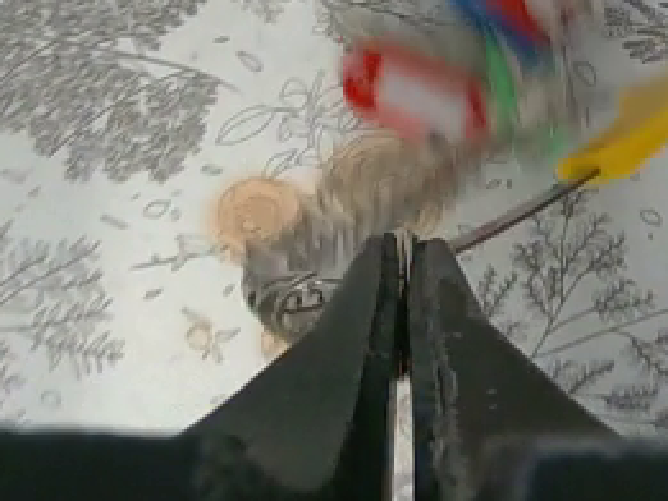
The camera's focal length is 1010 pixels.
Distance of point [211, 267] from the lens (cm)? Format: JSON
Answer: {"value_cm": 33.1}
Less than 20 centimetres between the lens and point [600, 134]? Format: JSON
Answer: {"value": false}
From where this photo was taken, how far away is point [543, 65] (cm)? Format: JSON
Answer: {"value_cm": 30.3}
